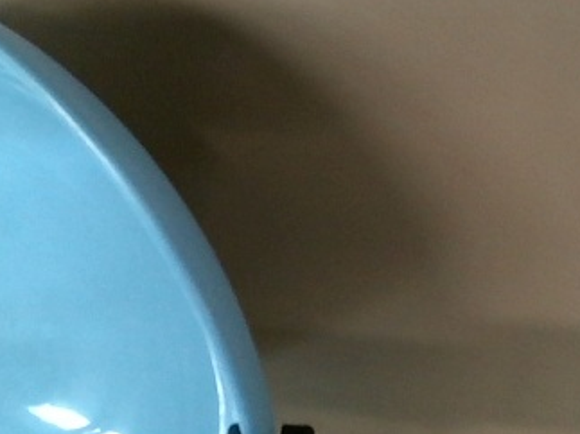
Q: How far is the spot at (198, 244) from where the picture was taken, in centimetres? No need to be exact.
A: 14 cm
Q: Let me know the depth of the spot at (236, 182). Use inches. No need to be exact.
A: 8 in
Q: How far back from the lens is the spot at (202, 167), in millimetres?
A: 198 mm
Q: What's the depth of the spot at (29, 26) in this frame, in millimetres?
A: 201 mm
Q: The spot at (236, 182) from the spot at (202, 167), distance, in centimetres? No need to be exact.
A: 1 cm
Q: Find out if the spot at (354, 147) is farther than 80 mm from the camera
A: Yes
